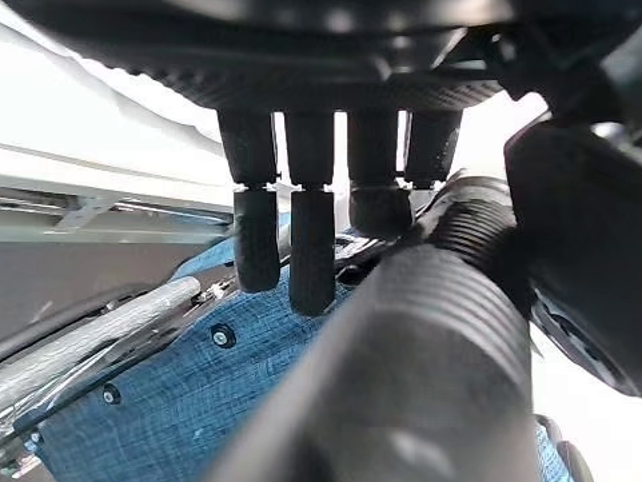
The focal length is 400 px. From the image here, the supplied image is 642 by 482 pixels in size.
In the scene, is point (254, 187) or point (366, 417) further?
point (254, 187)

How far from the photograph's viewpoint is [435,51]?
0.209 feet

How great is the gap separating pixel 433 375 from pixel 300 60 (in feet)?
0.167

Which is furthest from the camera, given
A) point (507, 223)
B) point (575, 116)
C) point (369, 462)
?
point (507, 223)

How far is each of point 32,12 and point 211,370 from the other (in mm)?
238

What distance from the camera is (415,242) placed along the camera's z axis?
8.5 centimetres

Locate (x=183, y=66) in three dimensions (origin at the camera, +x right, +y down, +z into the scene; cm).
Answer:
(-2.2, -2.8, 6.7)

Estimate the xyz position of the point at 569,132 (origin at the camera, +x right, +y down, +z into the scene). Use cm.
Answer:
(3.9, -1.7, 6.2)

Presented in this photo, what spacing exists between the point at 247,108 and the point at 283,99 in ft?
0.034

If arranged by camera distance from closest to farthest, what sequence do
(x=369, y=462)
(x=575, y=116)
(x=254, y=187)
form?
(x=369, y=462) → (x=575, y=116) → (x=254, y=187)

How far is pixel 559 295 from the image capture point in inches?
3.09

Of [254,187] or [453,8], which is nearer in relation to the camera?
[453,8]

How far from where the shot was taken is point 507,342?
0.194ft

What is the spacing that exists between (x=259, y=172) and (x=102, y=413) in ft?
0.987

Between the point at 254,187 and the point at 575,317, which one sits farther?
the point at 254,187

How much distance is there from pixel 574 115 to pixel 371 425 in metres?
0.057

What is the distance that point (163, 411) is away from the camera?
296 millimetres

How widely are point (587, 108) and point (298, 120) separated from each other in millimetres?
66

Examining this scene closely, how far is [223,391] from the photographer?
264 millimetres

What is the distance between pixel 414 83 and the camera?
7.5 cm

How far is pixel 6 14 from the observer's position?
303mm

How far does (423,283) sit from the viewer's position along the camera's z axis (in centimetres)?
6.6

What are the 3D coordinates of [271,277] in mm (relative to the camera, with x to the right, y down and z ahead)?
(-16, 12, 134)
